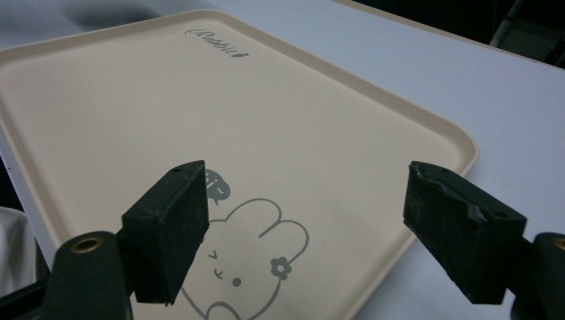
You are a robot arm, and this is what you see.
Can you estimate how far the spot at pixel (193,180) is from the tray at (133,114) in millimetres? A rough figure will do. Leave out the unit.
189
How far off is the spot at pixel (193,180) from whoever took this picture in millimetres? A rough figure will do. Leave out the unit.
85
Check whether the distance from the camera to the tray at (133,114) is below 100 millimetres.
nope
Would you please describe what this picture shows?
A beige tray with a grey cartoon rabbit drawn on it rests on a pale surface, with two dark gripper fingers in the foreground.
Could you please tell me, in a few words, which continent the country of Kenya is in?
It is in Africa.
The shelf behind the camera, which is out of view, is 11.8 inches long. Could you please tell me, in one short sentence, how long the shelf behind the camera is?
The shelf is 11.8 inches long.
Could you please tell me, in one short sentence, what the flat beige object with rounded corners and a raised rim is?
It is a tray.
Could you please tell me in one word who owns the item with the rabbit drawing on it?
Unknown
